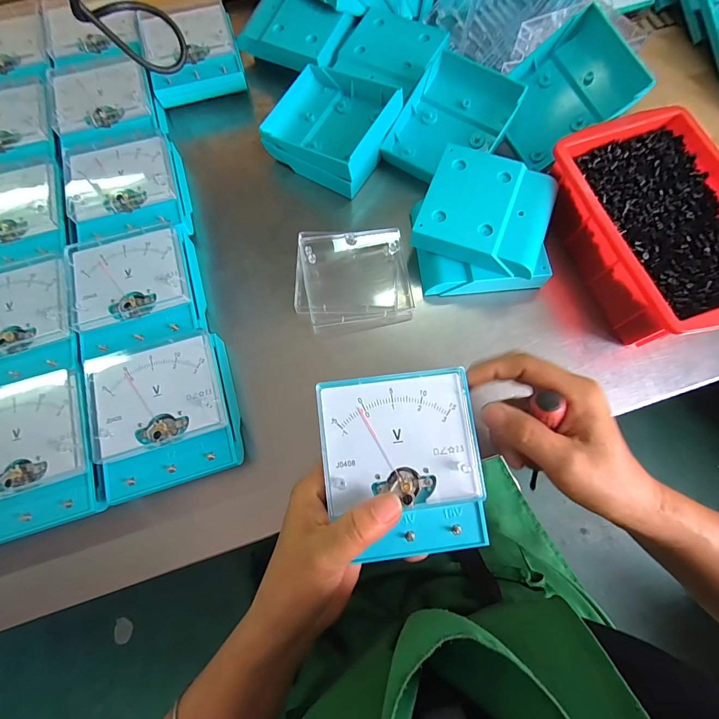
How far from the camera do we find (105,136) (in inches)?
14.48

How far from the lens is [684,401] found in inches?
41.91

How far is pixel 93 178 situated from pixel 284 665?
439 millimetres

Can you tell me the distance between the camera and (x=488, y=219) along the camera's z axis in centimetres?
31.8

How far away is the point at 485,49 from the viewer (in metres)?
0.42

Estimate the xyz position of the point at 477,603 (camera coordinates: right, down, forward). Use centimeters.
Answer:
(10.8, 22.3, 32.9)

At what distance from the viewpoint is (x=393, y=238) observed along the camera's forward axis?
346 millimetres

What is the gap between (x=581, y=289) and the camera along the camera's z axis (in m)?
0.36

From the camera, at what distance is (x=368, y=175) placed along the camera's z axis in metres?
0.38

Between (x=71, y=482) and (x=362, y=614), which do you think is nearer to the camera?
(x=71, y=482)

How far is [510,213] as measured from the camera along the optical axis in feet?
1.05

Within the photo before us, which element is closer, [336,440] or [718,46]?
[336,440]

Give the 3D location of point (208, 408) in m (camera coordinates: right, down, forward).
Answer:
(-0.117, 0.038, 0.281)

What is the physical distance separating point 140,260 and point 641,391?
464mm

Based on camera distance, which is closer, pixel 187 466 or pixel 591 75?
pixel 187 466

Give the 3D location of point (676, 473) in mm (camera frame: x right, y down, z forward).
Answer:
(897, 322, 1021)

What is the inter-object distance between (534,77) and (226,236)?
1.161ft

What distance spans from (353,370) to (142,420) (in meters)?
0.18

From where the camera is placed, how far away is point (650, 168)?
0.33m

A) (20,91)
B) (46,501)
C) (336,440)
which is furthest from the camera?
(20,91)

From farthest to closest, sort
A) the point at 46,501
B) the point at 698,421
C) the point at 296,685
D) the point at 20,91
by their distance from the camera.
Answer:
the point at 698,421 > the point at 20,91 > the point at 296,685 > the point at 46,501

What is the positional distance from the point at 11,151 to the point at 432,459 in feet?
1.65

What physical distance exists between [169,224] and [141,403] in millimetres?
166
